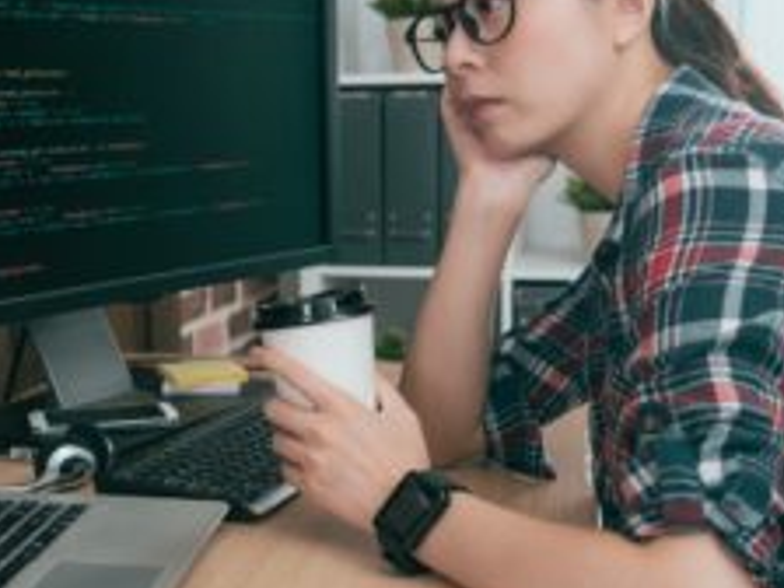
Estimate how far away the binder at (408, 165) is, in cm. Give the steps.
Edges: (411, 88), (411, 264)
Real size parallel to the image plane ≈ 32.5 cm
Apparent size = 264 - 88 = 176 px
Focal length ≈ 1310 px
Depth = focal length × real size / apparent size = 1310 × 32.5 / 176 = 241.9 cm
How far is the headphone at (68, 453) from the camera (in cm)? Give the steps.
Edges: (32, 457), (113, 457)
Real size parallel to the image plane ≈ 7.2 cm
Apparent size = 113 - 32 = 81 px
Depth = focal length × real size / apparent size = 1310 × 7.2 / 81 = 116.4 cm
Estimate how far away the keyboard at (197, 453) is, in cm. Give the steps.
Edges: (100, 488), (268, 423)
Real size parallel to the image plane ≈ 15.6 cm
Apparent size = √((268 - 100)² + (488 - 423)²) = 180 px
Depth = focal length × real size / apparent size = 1310 × 15.6 / 180 = 113.5 cm
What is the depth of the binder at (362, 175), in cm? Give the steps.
Edges: (359, 88), (359, 263)
Real size parallel to the image plane ≈ 32.8 cm
Apparent size = 263 - 88 = 175 px
Depth = focal length × real size / apparent size = 1310 × 32.8 / 175 = 245.5 cm
